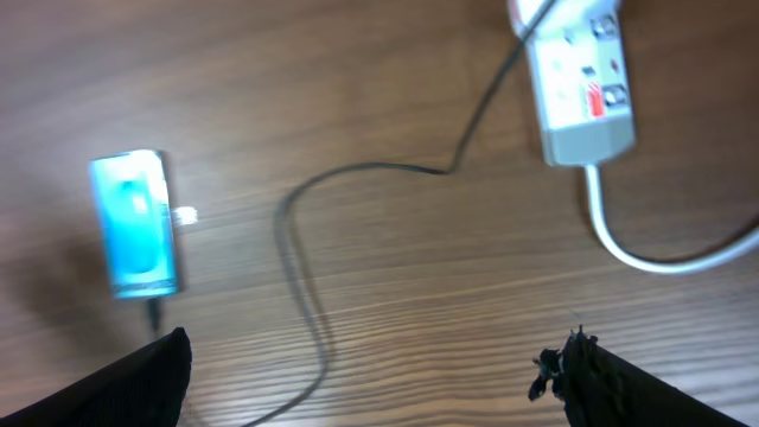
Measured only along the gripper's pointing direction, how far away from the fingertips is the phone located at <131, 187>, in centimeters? 28.0 centimeters along the approach axis.
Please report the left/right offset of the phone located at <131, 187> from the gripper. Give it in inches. 9.6 inches left.
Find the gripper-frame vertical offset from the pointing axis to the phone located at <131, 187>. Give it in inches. Move the gripper 2.5 inches down.
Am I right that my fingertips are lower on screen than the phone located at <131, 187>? Yes.
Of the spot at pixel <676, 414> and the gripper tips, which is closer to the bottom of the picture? The spot at pixel <676, 414> is nearer the bottom of the picture than the gripper tips.
